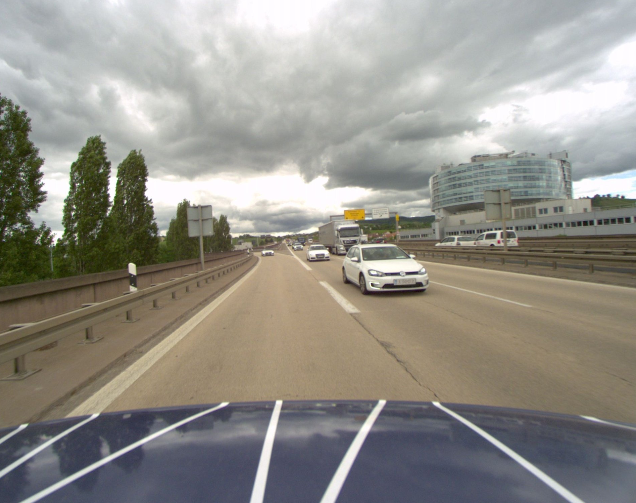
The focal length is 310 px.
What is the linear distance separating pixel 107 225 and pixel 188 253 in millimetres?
48327

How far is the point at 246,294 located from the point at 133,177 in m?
30.5

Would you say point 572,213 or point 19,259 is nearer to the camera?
point 19,259

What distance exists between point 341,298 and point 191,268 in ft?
25.6

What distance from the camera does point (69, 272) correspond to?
22.0 metres

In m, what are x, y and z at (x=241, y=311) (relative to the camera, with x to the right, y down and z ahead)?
(-2.04, 1.56, 7.74)

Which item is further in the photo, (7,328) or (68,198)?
(68,198)

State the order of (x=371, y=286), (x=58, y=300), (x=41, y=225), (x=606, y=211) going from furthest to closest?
(x=606, y=211) > (x=41, y=225) > (x=371, y=286) > (x=58, y=300)

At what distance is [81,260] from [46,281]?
8.58m

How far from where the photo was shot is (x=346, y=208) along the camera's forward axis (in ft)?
229

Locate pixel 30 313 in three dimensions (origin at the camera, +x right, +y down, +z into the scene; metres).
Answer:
(-4.78, 1.03, 4.50)

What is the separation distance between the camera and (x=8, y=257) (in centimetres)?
1358

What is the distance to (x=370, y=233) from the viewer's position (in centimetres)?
7183

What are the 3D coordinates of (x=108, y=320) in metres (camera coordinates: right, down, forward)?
(-3.48, 1.14, 4.66)

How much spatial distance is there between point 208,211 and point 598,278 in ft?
48.7

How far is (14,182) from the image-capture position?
47.8ft

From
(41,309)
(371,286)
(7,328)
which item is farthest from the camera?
(371,286)

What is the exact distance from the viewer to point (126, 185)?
108ft

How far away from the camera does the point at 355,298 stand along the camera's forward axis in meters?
9.06

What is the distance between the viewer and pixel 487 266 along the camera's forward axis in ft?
50.6

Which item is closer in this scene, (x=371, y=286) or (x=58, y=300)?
(x=58, y=300)

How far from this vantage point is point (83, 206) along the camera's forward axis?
22.6 meters

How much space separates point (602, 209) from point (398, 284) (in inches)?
3727
